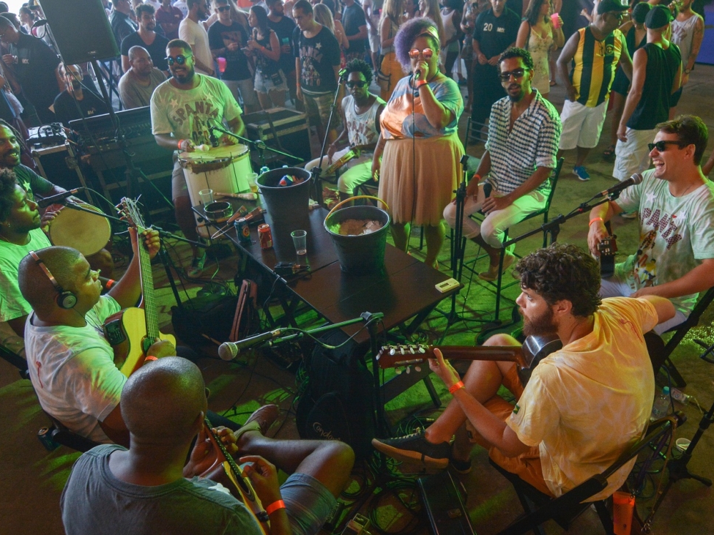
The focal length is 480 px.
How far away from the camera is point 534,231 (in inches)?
110

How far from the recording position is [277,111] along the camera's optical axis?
6281 mm

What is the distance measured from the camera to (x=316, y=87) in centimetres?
630

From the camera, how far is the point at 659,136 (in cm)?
255

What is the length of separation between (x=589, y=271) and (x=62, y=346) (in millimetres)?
2162

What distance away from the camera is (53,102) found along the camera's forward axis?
20.5ft

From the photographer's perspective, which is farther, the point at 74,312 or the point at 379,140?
the point at 379,140

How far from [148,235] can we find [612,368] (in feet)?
8.26

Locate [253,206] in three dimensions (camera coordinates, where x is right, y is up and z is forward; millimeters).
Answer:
(-797, 482, 3863)

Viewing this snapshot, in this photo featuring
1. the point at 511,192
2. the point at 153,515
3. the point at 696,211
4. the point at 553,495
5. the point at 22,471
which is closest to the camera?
the point at 153,515

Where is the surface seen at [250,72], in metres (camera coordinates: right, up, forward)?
(-1.60, 2.97, 7.49)

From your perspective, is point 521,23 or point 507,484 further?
point 521,23

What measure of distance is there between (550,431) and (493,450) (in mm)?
485

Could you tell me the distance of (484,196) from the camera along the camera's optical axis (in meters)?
4.00

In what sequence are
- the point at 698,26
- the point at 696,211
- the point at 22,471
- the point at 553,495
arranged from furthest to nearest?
the point at 698,26 → the point at 22,471 → the point at 696,211 → the point at 553,495

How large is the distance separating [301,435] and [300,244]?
3.75 feet

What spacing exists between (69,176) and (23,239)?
2723mm

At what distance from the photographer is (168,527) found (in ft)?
4.54

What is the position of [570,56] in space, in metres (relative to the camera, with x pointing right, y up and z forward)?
(2.32, 2.28, 5.03)

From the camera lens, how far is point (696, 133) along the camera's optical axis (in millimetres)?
2430

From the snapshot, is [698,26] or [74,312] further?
[698,26]

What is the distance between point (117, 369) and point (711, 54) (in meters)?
12.7

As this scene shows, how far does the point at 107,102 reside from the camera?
5.45 metres
